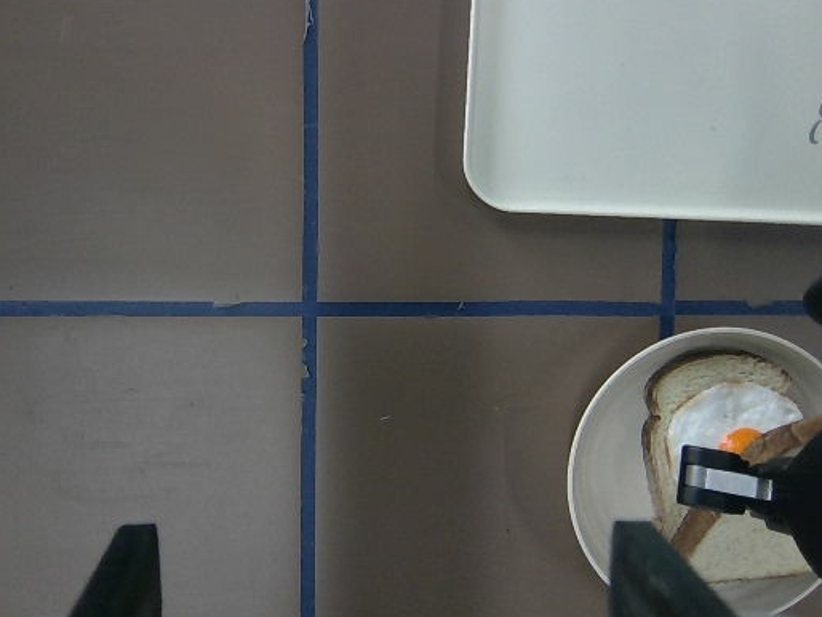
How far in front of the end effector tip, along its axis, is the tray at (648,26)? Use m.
0.348 m
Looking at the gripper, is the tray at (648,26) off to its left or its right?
Right
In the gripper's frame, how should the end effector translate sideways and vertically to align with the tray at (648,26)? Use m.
0.199 m to the right / 0.183 m up
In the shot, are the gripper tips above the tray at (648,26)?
No
